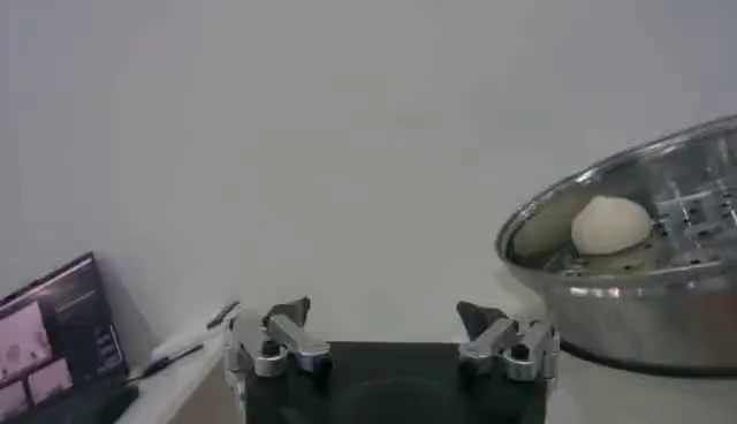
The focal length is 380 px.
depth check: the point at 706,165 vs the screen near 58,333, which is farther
screen near 58,333

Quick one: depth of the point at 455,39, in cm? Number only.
60.8

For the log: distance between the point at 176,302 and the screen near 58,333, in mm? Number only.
234

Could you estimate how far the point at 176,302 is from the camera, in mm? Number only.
756

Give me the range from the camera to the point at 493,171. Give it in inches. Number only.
25.4

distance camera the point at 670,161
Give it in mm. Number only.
410

